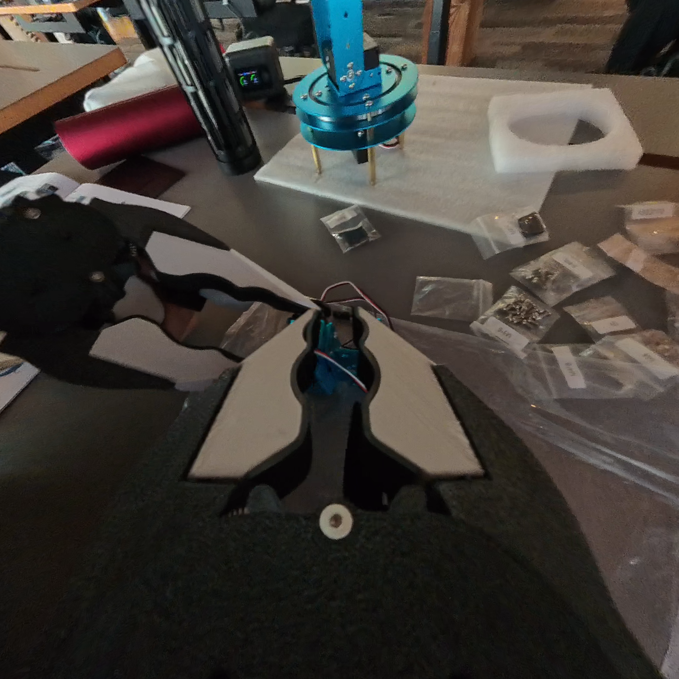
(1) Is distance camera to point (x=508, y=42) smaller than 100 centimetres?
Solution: no
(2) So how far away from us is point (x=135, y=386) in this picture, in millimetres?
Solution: about 136 millimetres
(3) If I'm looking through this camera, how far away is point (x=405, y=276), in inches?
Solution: about 9.8 inches
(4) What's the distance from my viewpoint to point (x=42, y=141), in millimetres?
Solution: about 745 millimetres
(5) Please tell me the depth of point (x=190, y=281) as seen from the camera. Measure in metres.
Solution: about 0.162 metres
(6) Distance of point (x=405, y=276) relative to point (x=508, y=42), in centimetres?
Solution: about 294.4 centimetres
